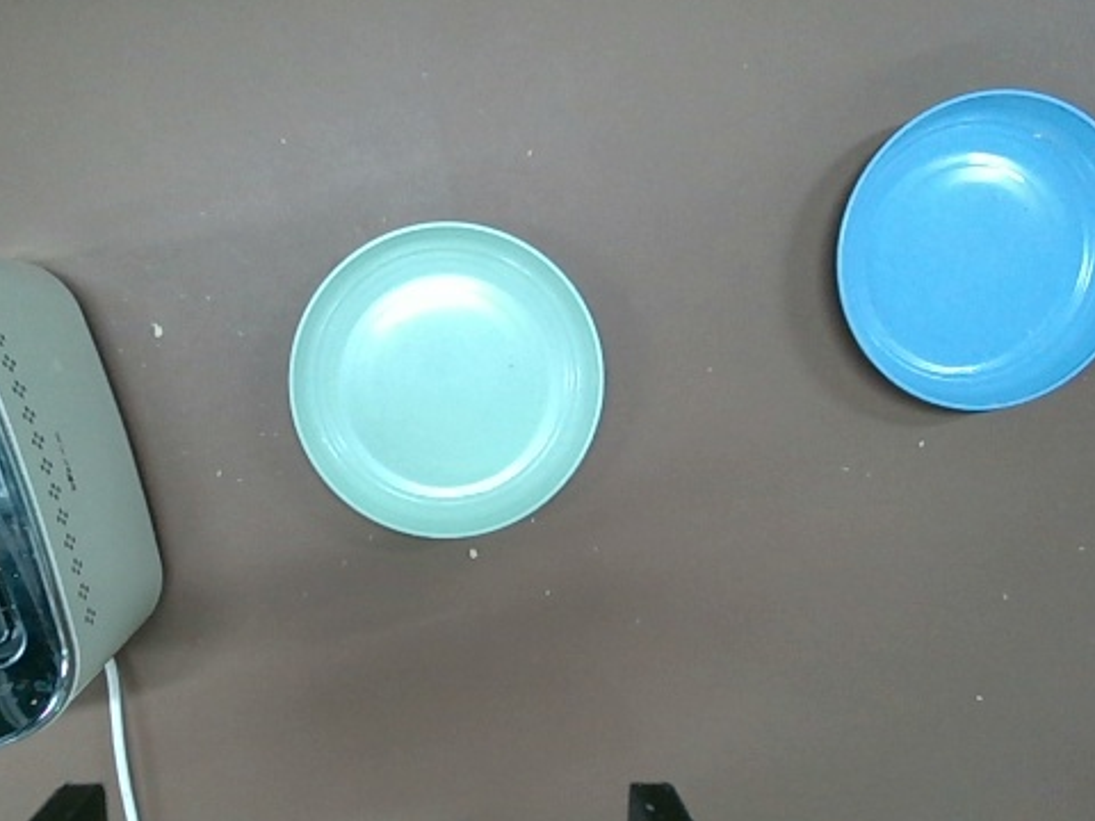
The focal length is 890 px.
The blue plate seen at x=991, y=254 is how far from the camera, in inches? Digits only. 22.4
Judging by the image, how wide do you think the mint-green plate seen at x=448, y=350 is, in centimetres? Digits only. 19.9
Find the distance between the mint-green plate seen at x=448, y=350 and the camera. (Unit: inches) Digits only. 22.5
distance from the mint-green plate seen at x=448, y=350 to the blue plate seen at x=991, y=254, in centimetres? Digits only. 35.8
